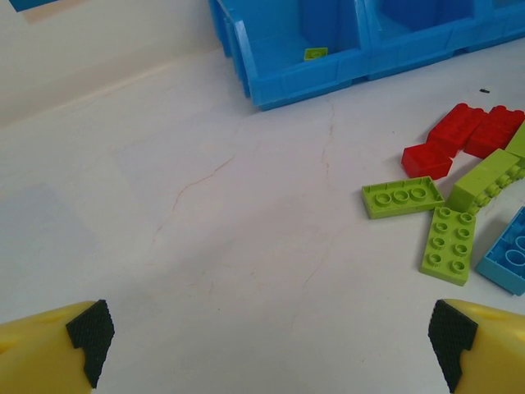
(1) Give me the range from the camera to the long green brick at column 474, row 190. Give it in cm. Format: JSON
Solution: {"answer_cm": 25.6}
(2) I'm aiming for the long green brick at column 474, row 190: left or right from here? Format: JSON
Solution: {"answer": "right"}
